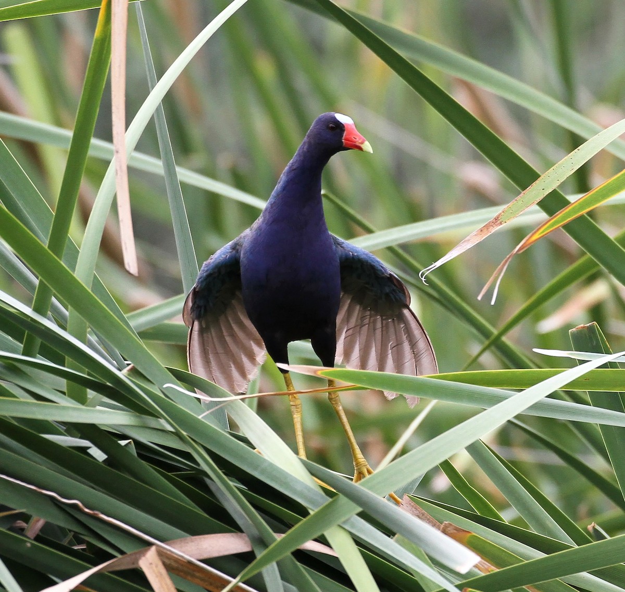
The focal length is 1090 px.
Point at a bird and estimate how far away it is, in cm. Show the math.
Location: (303, 292)
Endpoints: (305, 457), (313, 122)
Span in the image = sqrt((313 - 305)**2 + (457 - 122)**2) = 335 px
Physical span ~ 30.0 cm
Depth = focal length * physical span / span in the image = 1090 * 30.0 / 335 = 97.6 cm
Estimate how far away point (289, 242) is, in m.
0.932
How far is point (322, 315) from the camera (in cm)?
96.1
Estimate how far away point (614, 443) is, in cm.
80.8
